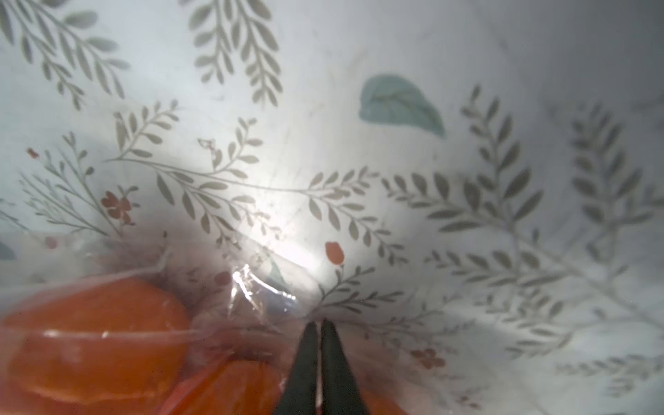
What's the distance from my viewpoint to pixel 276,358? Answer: I'd estimate 11.6 centimeters.
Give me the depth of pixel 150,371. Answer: It's roughly 9.0 centimeters from the lens.
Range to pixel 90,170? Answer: Its depth is about 8.3 centimeters.
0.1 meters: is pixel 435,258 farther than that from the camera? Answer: No.
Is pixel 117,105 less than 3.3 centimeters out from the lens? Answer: No.
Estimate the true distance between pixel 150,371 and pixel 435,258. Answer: About 11.3 centimeters, straight-line.
